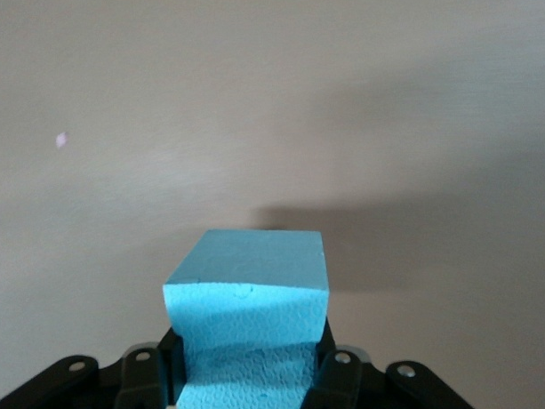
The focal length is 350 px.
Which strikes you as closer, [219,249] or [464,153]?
[219,249]

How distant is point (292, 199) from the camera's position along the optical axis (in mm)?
221

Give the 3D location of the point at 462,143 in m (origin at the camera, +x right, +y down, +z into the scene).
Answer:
(0.112, -0.036, 0.202)

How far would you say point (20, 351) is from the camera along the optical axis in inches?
10.69

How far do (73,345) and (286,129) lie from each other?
0.23 meters

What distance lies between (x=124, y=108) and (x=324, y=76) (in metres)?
0.13

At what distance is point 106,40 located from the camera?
0.22 metres

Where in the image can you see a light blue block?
(248, 301)

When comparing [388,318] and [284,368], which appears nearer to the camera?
[284,368]

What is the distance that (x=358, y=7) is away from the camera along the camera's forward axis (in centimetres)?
19.5

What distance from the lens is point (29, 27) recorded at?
0.728ft

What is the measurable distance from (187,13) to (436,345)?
26.5cm

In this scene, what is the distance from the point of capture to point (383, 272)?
22.2 centimetres

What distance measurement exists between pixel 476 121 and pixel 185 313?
18.9cm

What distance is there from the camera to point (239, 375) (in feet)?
0.42

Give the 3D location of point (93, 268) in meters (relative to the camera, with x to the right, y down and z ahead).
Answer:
(-0.130, 0.046, 0.249)

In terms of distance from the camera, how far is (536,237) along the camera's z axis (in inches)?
8.12

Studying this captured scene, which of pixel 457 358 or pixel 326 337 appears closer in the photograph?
pixel 326 337
